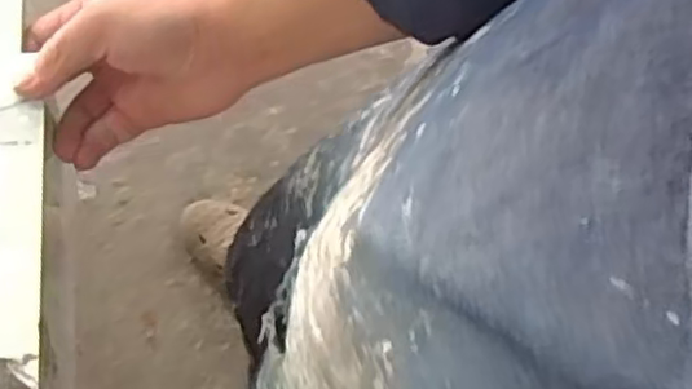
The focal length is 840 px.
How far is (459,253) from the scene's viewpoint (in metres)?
0.262

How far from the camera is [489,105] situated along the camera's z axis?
0.285 meters

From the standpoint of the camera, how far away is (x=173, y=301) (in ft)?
4.326

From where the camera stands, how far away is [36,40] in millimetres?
464

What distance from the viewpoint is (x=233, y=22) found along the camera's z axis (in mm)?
439

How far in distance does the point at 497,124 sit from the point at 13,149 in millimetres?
273

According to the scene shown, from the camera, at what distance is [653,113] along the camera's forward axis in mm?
210

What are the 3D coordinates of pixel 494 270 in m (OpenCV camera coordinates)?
(0.040, 0.022, 0.244)

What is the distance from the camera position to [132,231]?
1.372 meters

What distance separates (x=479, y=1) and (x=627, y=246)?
24.0 centimetres

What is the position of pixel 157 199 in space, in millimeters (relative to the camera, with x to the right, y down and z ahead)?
(-318, 9, 1393)

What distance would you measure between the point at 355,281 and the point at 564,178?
13.0 centimetres

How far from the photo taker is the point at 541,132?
0.810ft

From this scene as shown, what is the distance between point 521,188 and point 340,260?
4.62 inches

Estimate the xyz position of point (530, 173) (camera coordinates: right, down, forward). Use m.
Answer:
(0.050, -0.005, 0.246)

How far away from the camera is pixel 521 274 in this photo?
0.763 feet
